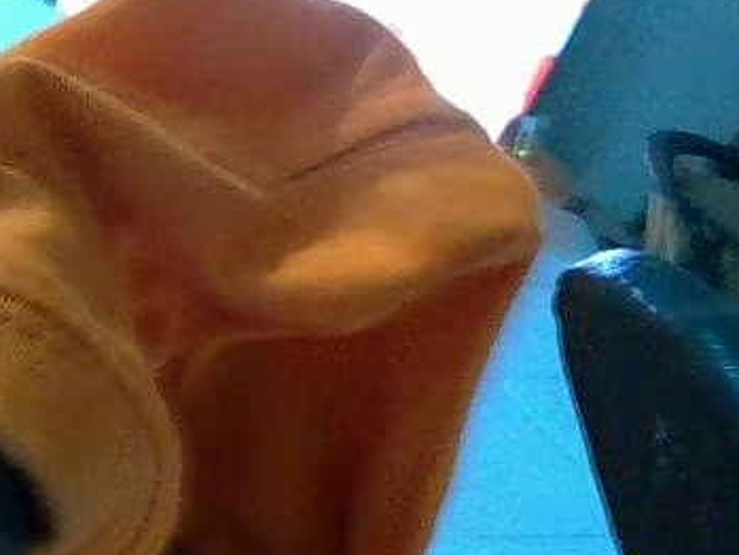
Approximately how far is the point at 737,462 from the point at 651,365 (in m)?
0.015

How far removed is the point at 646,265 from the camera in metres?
0.095

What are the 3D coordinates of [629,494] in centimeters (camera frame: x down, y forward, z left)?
(2.1, 8.9, -2.5)

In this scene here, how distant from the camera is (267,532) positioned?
0.236 m

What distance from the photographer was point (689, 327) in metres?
0.080

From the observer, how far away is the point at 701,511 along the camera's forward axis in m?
0.076

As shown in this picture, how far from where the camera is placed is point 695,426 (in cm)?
7.7

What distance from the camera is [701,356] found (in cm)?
7.7

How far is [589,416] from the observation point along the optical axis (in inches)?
3.89

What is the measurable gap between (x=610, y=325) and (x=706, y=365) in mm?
18

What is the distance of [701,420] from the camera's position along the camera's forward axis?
0.076 meters

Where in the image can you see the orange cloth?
(145,174)

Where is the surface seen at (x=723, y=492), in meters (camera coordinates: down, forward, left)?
(0.017, 0.073, -0.027)
